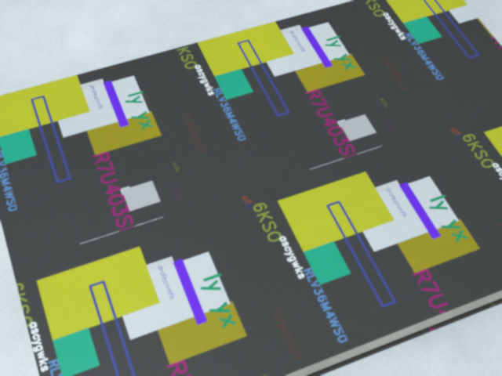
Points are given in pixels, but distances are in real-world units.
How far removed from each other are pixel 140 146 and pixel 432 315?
0.12 meters

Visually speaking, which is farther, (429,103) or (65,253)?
(429,103)

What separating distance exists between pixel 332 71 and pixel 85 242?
0.393 feet

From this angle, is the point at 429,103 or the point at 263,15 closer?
the point at 429,103

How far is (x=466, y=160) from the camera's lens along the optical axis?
0.875 ft

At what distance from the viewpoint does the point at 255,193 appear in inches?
10.09

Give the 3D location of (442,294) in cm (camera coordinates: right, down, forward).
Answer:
(6.3, 3.5, 23.6)

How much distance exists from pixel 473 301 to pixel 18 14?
0.759 feet

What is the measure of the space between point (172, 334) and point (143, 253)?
3.1cm

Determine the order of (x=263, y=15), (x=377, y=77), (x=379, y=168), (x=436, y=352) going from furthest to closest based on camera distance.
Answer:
(x=263, y=15) > (x=377, y=77) > (x=379, y=168) > (x=436, y=352)

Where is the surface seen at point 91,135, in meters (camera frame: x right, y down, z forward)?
(-0.060, -0.020, 0.269)

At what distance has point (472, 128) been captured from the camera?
10.85 inches

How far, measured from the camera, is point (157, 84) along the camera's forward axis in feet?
0.93

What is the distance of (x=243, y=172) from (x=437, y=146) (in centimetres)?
7.4

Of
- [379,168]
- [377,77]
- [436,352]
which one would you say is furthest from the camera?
[377,77]

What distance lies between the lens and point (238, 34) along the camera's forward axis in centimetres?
30.1

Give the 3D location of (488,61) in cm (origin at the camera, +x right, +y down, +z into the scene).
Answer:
(9.7, -5.2, 29.6)

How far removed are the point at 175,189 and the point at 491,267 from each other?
0.367 ft

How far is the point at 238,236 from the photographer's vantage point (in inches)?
9.71

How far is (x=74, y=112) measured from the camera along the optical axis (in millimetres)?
275

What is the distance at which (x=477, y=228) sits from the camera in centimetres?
25.0

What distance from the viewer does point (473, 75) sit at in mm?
291
